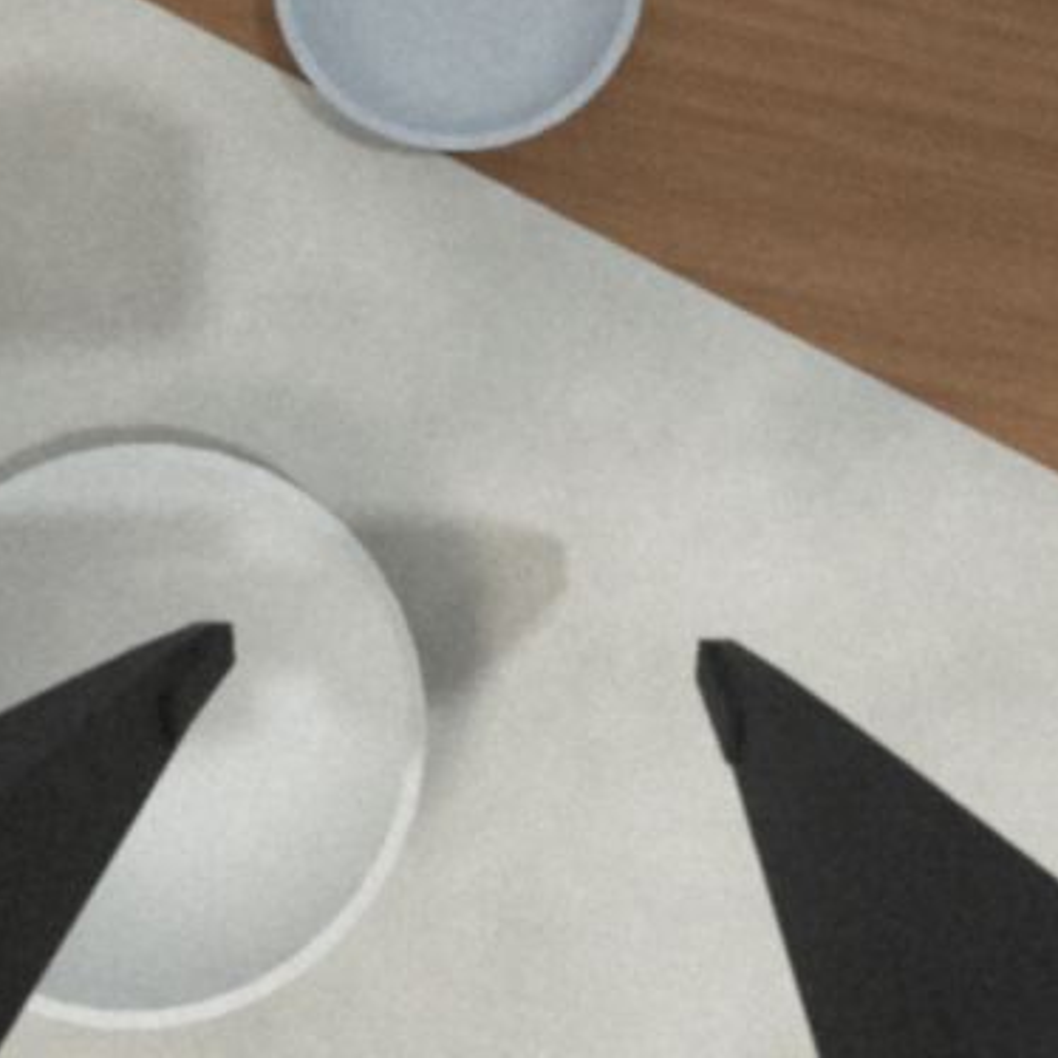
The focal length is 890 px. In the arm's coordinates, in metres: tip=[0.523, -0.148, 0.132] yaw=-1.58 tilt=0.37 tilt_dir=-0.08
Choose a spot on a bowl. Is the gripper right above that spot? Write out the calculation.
Bowl: at (256, 765)
Spot straight below the gripper: (473, 631)
Error right in the image ≈ -0.044 m
Error up in the image ≈ -0.028 m
Image right, in the arm's axes = (cos(yaw), sin(yaw)) = (cos(-1.58), sin(-1.58)) = (-0.009, -1.000)
Image up, in the arm's axes = (-sin(yaw), cos(yaw)) = (1.000, -0.009)
Move = error right * image right + error up * image up = -0.044 * (-0.009, -1.000) + (-0.028) * (1.000, -0.009) = (-0.028, 0.044) m
Target = tip + move = (0.523, -0.148) + (-0.028, 0.044) = (0.495, -0.104) m
Length of the move = sqrt((-0.028)^2 + 0.044^2) = 0.052 m
Lined up (within 0.02 m)? 0.052 >= 0.02, so no
